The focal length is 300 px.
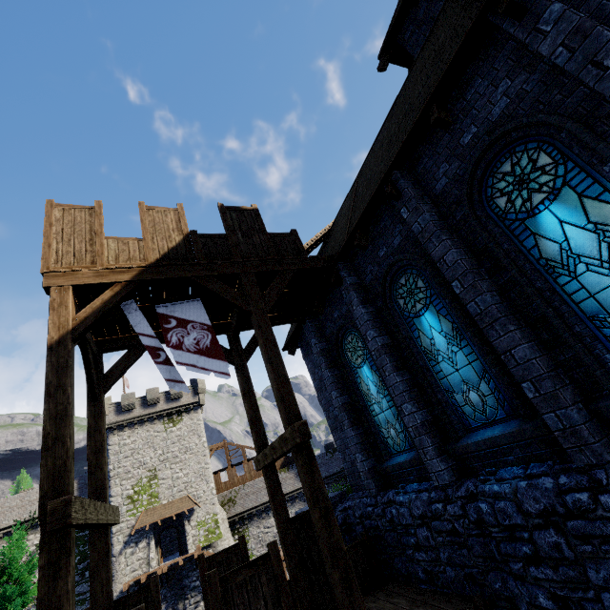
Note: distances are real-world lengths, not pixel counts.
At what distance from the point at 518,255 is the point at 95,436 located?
9.63m

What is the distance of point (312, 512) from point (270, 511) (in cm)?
3610

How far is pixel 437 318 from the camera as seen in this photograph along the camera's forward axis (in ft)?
21.6

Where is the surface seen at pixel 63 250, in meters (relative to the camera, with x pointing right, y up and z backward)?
(-5.21, 1.18, -6.58)

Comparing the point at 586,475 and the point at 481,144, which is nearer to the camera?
the point at 586,475

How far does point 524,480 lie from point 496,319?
260 cm

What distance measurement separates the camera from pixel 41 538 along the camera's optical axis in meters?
4.12

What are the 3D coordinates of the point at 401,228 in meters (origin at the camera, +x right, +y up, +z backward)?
(2.24, 1.78, -7.07)

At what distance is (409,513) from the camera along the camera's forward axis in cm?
715

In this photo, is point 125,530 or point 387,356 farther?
point 125,530

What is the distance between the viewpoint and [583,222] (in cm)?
420

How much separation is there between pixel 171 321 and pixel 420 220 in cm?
600

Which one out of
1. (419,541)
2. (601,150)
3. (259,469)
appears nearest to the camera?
(601,150)

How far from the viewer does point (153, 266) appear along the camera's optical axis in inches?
274

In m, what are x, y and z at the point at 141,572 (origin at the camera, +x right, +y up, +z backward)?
(-15.09, -24.68, -28.16)

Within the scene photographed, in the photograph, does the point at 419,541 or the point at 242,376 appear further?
the point at 242,376

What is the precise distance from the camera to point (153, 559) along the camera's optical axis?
94.2 ft

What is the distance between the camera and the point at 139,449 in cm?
3331

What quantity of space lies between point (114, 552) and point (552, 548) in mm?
37483

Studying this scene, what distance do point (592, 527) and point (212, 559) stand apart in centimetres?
714

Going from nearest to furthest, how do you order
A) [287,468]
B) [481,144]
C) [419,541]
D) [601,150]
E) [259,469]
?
[601,150]
[481,144]
[419,541]
[259,469]
[287,468]

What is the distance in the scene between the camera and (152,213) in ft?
26.0

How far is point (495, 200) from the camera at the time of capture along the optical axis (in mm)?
5215
